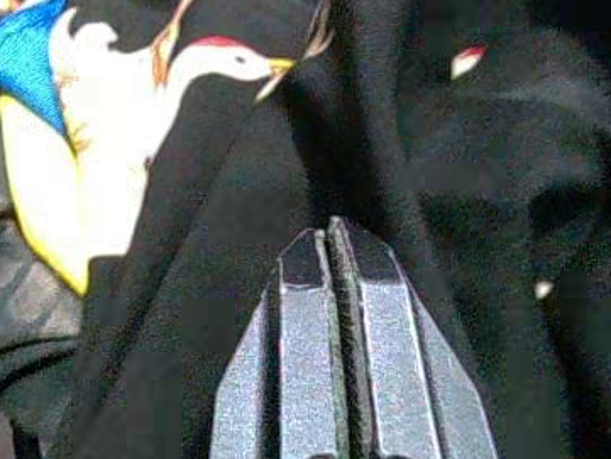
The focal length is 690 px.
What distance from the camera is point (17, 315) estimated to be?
0.14 metres

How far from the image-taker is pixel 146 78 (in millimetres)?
192

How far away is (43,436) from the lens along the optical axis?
14.2 cm

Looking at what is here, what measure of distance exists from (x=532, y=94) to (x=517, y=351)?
0.04 meters

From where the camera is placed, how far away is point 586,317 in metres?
0.11

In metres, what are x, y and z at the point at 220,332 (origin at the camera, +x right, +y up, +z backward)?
(-0.013, -0.015, -0.103)

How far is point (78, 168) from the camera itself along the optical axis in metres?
0.16

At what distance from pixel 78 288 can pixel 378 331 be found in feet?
0.28

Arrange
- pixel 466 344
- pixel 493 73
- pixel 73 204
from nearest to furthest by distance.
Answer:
pixel 466 344 < pixel 493 73 < pixel 73 204

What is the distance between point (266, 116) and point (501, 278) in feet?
0.16

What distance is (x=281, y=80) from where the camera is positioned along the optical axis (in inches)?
4.96

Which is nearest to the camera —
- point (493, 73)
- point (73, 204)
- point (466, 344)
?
point (466, 344)

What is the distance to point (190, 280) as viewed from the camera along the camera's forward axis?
10.6cm

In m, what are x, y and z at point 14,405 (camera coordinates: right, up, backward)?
(-0.062, -0.037, -0.145)

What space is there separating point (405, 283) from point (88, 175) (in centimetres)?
9.5

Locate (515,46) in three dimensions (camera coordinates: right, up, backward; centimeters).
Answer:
(4.0, 3.5, -13.2)

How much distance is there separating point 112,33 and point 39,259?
0.09 metres

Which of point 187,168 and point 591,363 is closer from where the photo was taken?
point 591,363

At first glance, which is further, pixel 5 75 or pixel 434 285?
pixel 5 75

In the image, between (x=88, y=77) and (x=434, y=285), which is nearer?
(x=434, y=285)

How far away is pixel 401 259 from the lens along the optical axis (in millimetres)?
101

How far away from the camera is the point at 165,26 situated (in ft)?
0.73

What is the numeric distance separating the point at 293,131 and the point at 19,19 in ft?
0.40
